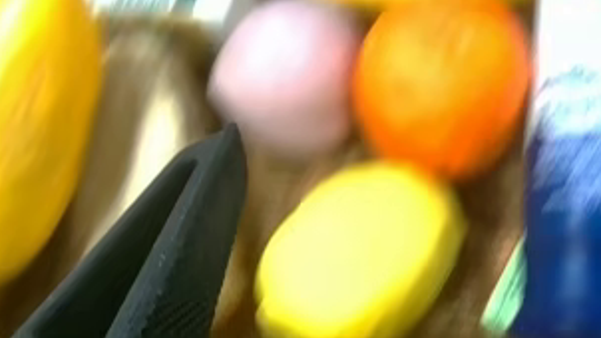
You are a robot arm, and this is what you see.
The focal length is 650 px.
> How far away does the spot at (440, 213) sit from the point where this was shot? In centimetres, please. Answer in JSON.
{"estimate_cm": 23.2}
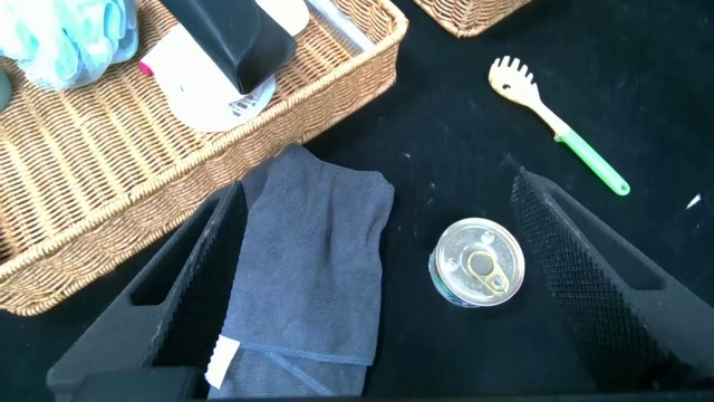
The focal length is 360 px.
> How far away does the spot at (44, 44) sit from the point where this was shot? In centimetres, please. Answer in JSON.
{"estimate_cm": 29.7}
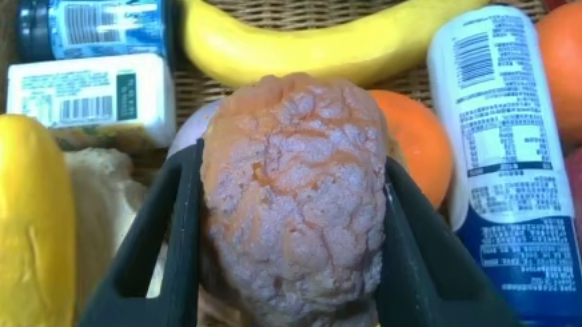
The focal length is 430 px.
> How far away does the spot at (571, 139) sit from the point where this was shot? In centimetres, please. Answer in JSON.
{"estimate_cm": 23.7}
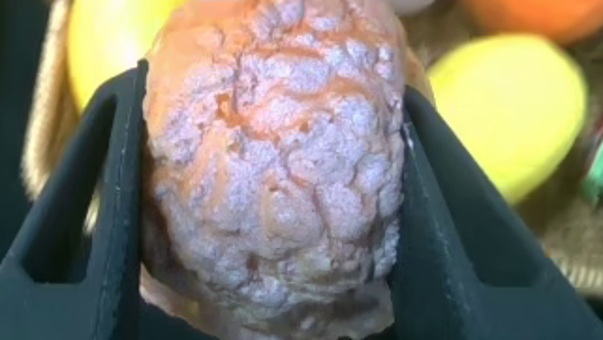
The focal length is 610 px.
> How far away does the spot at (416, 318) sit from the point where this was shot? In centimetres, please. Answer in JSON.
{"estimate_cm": 9.8}
